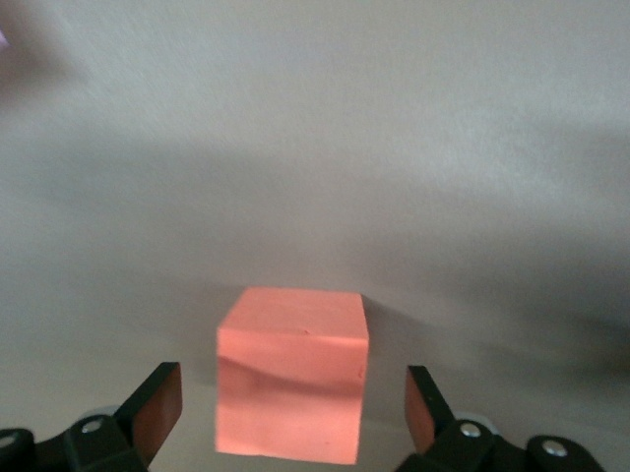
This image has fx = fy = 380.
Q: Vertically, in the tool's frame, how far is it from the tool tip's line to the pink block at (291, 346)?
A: up by 2.2 cm
